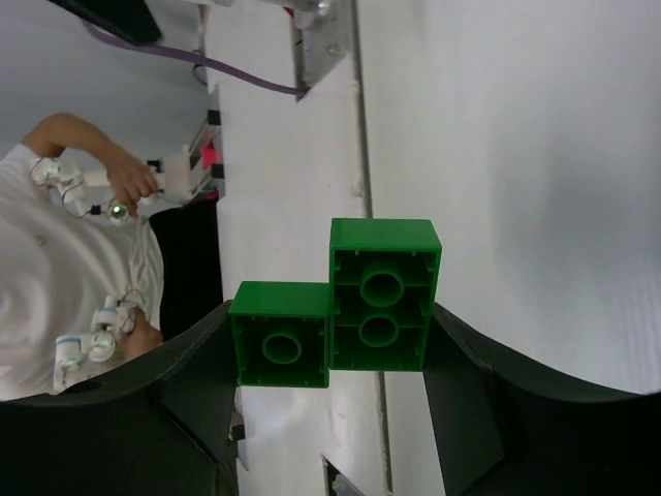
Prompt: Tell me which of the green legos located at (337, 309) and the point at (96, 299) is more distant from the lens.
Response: The point at (96, 299)

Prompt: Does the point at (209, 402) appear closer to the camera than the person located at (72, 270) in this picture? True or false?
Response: True

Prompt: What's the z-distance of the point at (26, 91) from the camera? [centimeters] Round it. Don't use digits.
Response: One hundred seventeen centimetres

